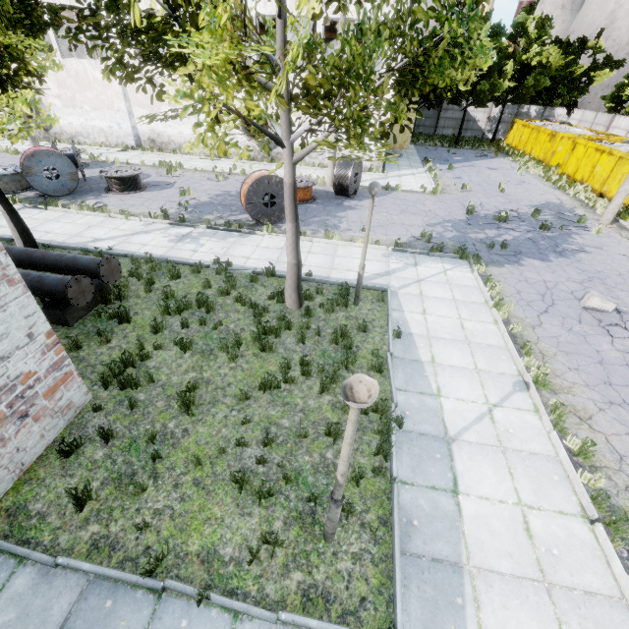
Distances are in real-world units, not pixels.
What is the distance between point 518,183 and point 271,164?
1740 cm

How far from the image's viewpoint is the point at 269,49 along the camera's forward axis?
14.6 ft

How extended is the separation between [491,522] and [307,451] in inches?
121

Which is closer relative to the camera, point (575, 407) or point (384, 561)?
point (384, 561)

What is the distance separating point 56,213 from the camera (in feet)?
45.0

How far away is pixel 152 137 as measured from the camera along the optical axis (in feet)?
77.6

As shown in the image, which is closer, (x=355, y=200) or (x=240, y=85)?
(x=240, y=85)

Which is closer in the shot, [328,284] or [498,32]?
[328,284]

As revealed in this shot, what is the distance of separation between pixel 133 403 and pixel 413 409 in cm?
555

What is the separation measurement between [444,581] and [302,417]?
3.21m

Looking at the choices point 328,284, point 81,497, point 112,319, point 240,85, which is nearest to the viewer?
point 81,497

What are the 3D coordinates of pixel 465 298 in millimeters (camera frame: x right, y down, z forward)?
(4752, -511, 9906)

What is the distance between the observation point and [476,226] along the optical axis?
1496 cm

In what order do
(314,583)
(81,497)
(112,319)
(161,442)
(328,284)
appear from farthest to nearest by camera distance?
1. (328,284)
2. (112,319)
3. (161,442)
4. (81,497)
5. (314,583)

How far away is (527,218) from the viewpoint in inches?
632

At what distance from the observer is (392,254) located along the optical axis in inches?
479

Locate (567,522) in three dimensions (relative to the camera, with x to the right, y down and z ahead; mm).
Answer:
(3954, 3248, 4914)

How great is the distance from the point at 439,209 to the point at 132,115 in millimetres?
22808

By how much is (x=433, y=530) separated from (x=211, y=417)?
13.8ft

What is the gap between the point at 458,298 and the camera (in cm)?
989

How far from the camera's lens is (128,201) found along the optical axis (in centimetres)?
1530

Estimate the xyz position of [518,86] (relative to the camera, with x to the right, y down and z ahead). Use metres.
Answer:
(20.52, -22.89, 31.64)

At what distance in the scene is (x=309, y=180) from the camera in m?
16.7
